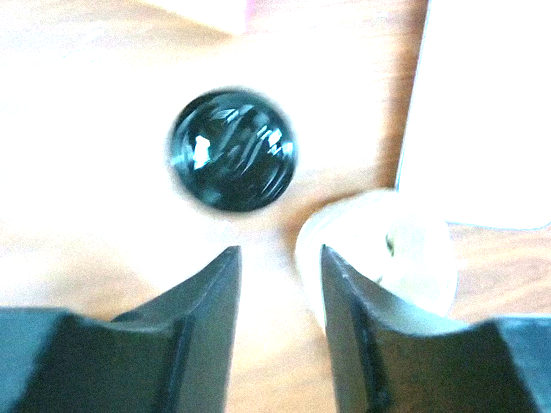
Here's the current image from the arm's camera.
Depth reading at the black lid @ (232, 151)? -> about 10.0 inches
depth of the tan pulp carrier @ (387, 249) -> about 11.0 inches
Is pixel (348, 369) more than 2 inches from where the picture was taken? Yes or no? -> yes
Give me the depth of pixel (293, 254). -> about 12.1 inches
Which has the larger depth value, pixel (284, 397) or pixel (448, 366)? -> pixel (284, 397)
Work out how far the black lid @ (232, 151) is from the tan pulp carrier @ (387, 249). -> about 5.9 inches
